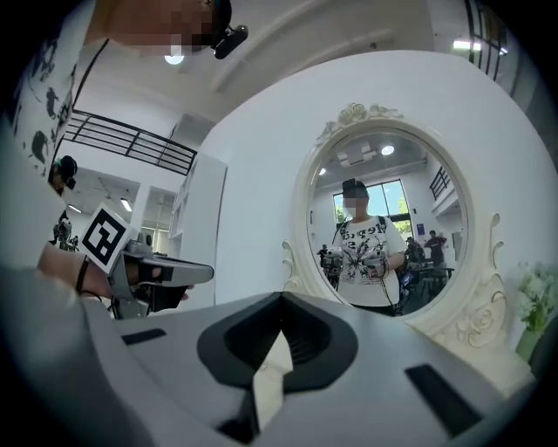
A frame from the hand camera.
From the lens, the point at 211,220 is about 92.2 centimetres away.
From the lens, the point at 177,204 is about 125.1 centimetres away.
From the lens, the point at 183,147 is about 273.0 centimetres away.
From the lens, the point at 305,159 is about 44.5 centimetres away.
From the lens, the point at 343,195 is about 38.5 centimetres away.
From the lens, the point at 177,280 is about 14.3 centimetres away.
